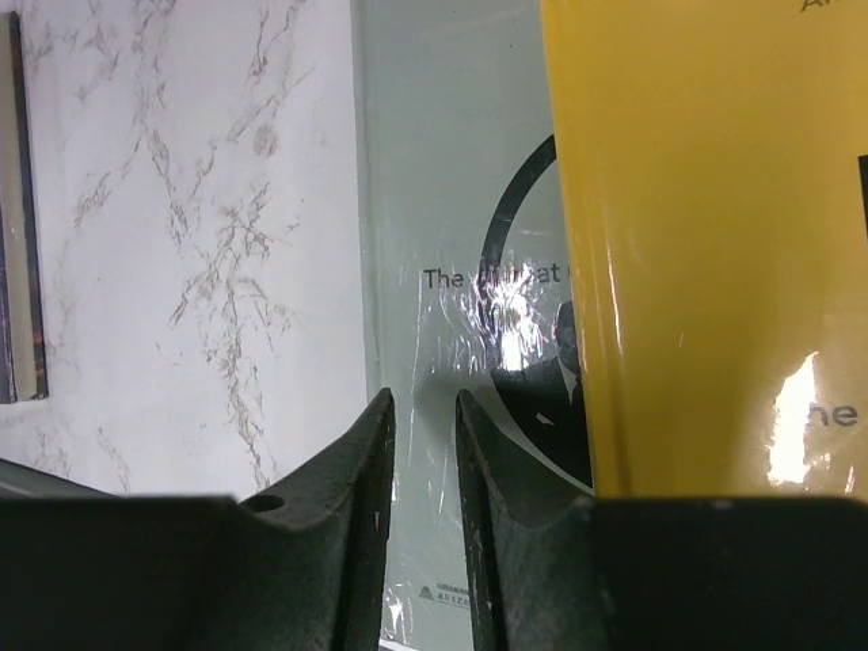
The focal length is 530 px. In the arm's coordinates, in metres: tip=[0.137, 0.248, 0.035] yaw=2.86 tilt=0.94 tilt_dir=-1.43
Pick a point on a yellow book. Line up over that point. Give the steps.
Yellow book: at (712, 115)
Where the gripper would land: (440, 395)
Offset right in the image ≈ 0.072 m
Offset up in the image ≈ 0.065 m
Image right, in the arm's axes = (cos(yaw), sin(yaw)) = (cos(2.86), sin(2.86)) = (-0.961, 0.278)
Image up, in the arm's axes = (-sin(yaw), cos(yaw)) = (-0.278, -0.961)
Move = offset right × image right + offset up × image up = 0.072 × (-0.961, 0.278) + 0.065 × (-0.278, -0.961) = (-0.087, -0.042) m
Target = tip + move = (0.137, 0.248) + (-0.087, -0.042) = (0.050, 0.206) m
Distance to move = √((-0.087)² + (-0.042)²) = 0.097 m
Lined up to begin with (within 0.02 m)? 0.097 ≥ 0.02, so no
